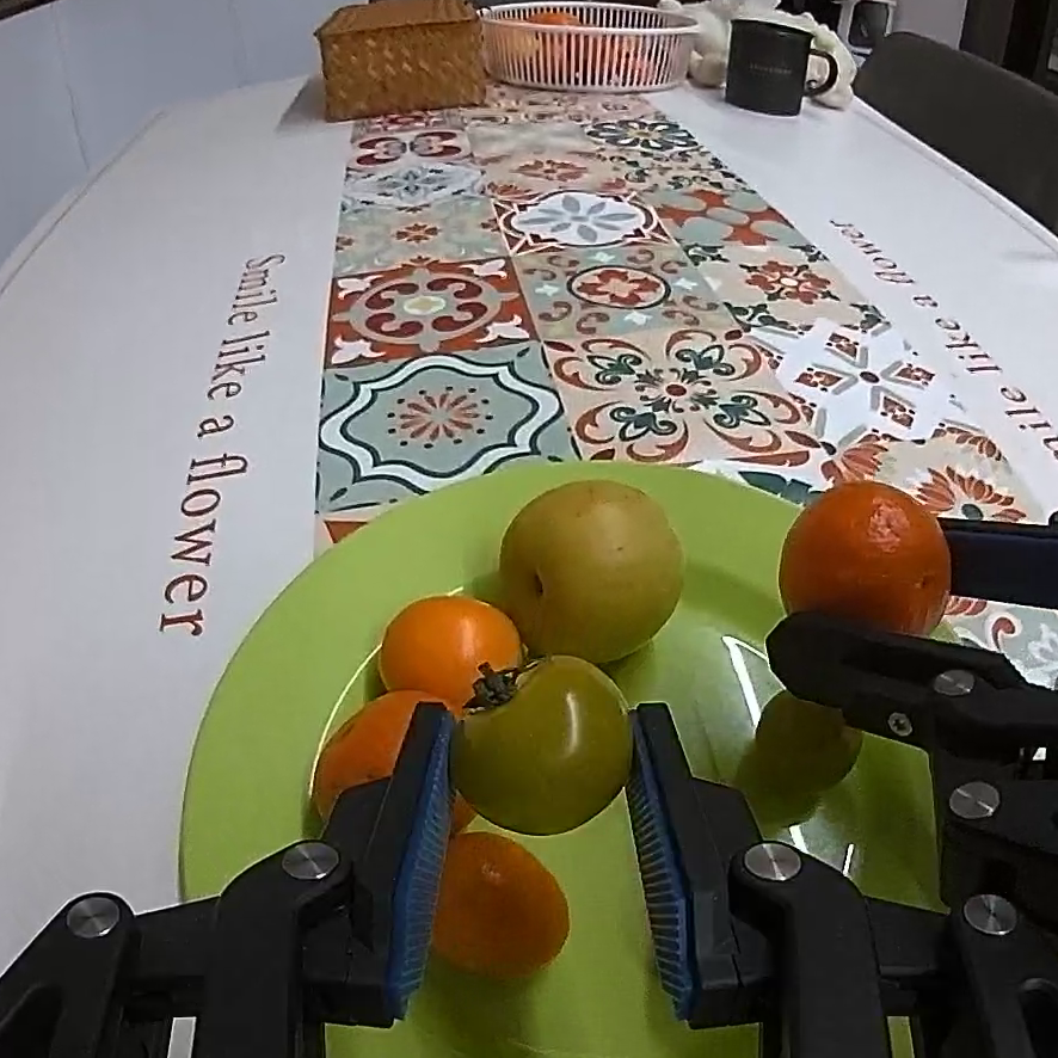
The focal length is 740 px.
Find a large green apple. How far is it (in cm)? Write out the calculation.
Pixel: (591, 559)
Edge pixels: (499, 556), (681, 584)
Size in pixels = √((681 − 499)² + (584 − 556)²) = 184 px
Actual size ≈ 4.9 cm
Distance from the camera = focal length × actual size / size in pixels = 740 × 4.9 / 184 = 19.7 cm
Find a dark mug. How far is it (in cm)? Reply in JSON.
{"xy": [763, 53], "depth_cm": 59.6}
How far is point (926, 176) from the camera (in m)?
0.549
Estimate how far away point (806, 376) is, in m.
0.315
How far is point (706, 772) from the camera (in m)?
0.185
